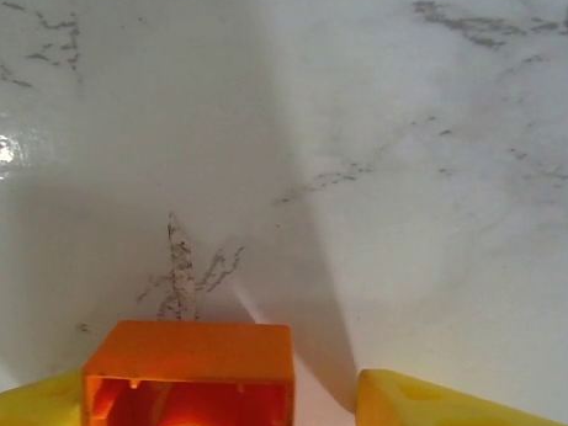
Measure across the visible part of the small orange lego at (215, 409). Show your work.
Actual size ≈ 3.2 cm
Edges: (83, 409), (292, 409)
Size in the image = 292 − 83 = 209 px
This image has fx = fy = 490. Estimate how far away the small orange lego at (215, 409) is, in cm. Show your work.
Distance = focal length × actual size / size in the image = 490 × 3.2 / 209 = 7.5 cm
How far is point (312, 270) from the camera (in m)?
0.090
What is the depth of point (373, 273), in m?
0.089
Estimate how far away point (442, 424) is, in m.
0.069
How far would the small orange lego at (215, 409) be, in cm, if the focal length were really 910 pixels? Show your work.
Distance = focal length × actual size / size in the image = 910 × 3.2 / 209 = 13.9 cm
